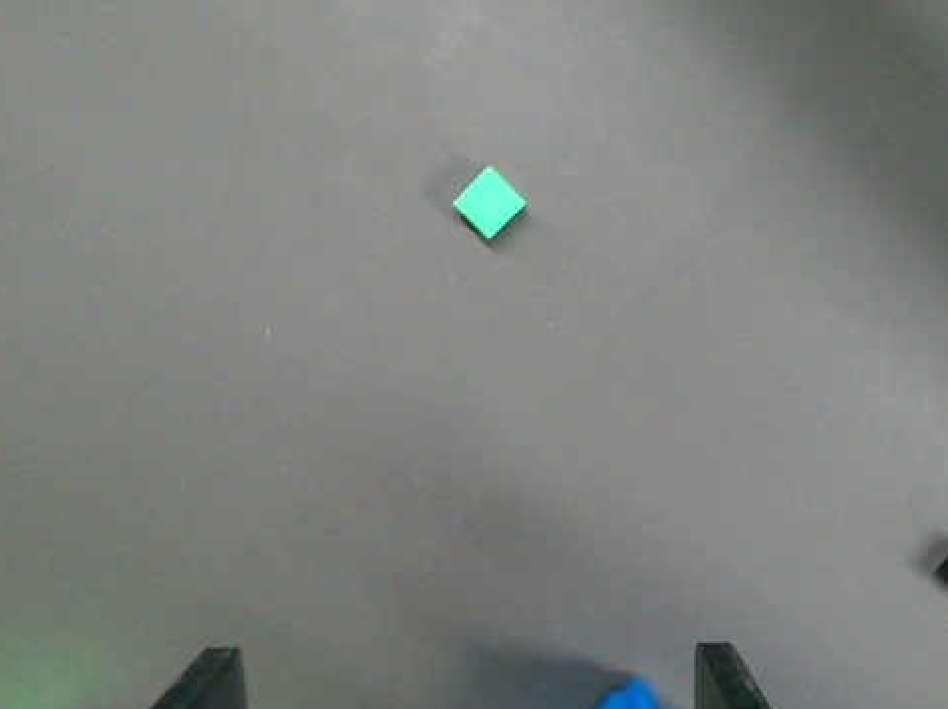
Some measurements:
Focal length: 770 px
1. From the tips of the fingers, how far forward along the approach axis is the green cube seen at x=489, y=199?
approx. 398 millimeters
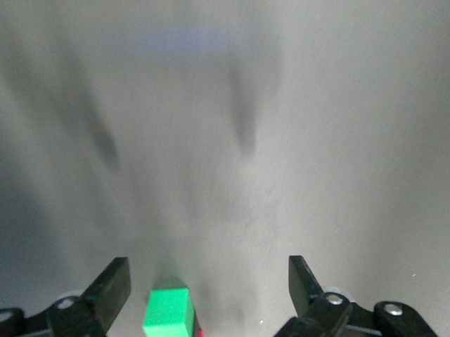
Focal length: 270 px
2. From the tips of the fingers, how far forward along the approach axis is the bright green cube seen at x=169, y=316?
approx. 50 millimeters
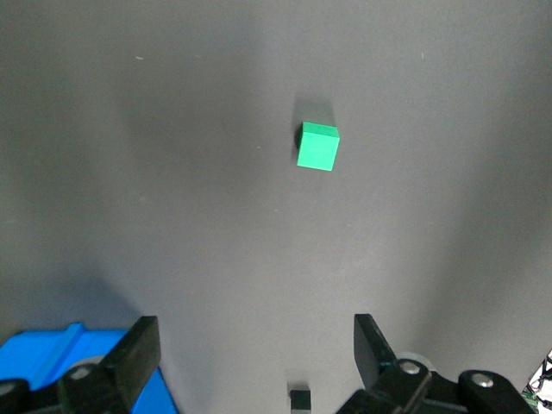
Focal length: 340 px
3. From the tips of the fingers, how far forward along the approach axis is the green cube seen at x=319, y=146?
approx. 173 millimeters
